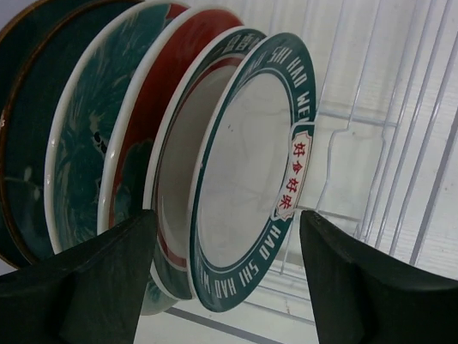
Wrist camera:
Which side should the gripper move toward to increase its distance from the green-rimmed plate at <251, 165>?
left
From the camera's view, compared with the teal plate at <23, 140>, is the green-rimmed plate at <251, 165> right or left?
right
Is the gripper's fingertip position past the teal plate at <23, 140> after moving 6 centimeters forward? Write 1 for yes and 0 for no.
1
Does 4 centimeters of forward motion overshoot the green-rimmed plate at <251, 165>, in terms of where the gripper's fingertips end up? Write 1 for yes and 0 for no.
0
